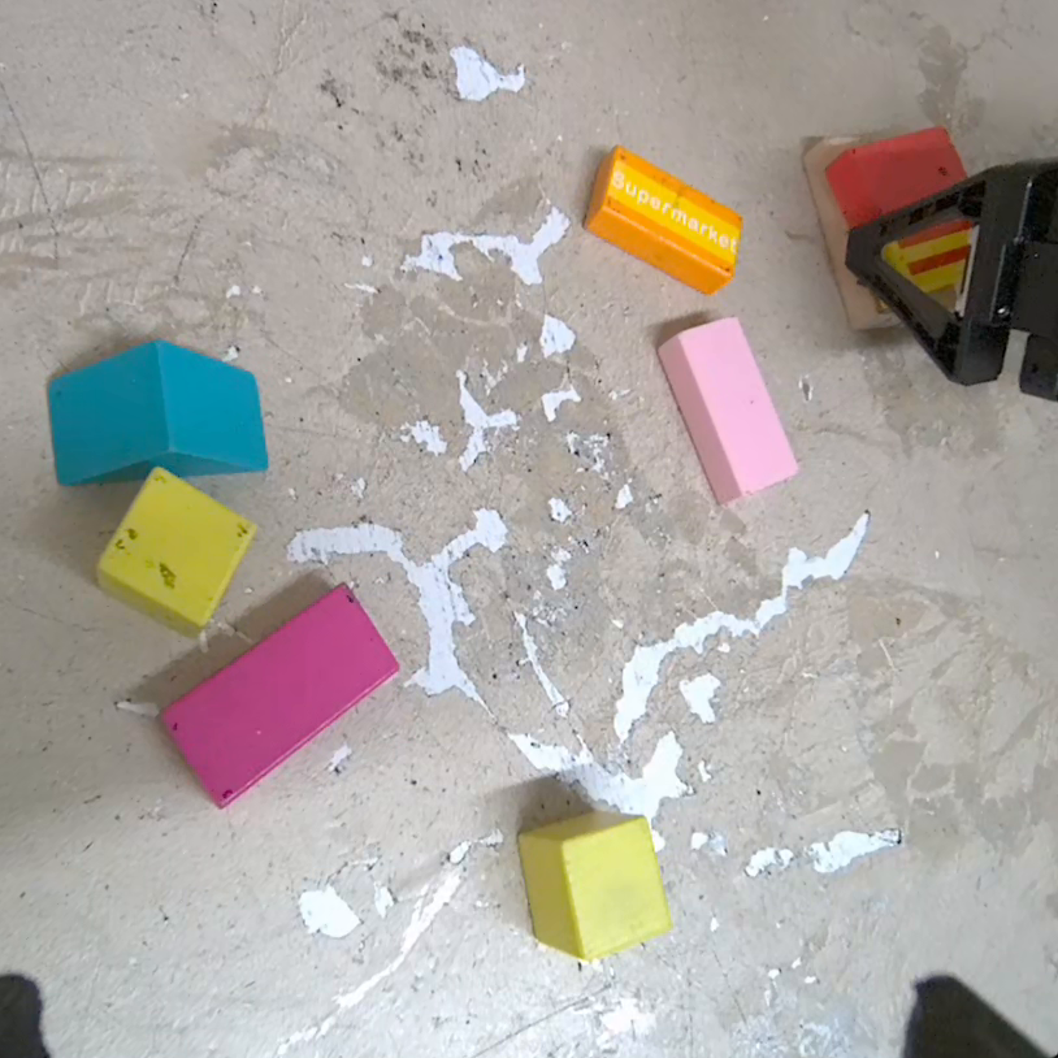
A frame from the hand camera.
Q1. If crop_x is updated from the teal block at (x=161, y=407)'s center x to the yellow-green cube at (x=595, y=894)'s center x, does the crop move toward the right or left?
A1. right

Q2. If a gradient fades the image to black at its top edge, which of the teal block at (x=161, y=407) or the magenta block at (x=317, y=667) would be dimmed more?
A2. the teal block

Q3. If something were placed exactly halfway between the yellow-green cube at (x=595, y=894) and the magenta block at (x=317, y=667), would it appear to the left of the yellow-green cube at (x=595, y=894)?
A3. yes

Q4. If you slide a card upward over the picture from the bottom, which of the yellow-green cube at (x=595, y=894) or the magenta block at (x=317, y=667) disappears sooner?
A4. the yellow-green cube

